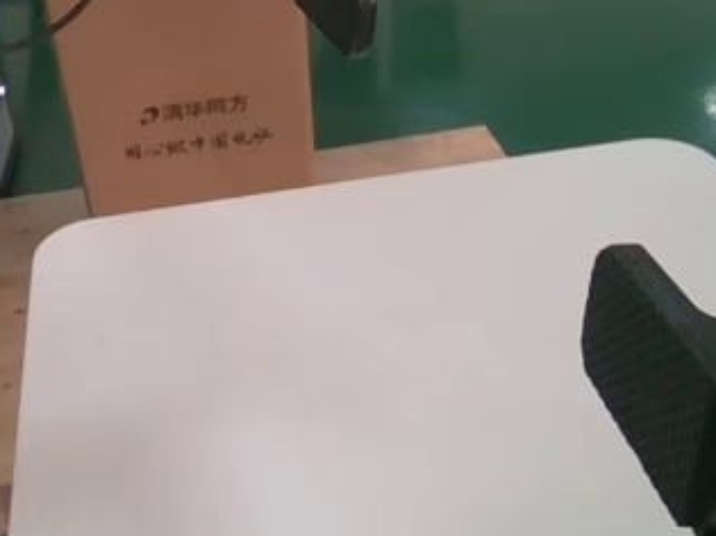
Prompt: distance camera the spot at 296,253
A) 1409 millimeters B) 775 millimeters
Response: B)

Prompt: distance camera the spot at 458,369
A) 1557 millimeters B) 1028 millimeters C) 679 millimeters
Response: C)

Prompt: distance camera the spot at 655,384
A) 284 millimeters B) 134 millimeters C) 195 millimeters
Response: B)

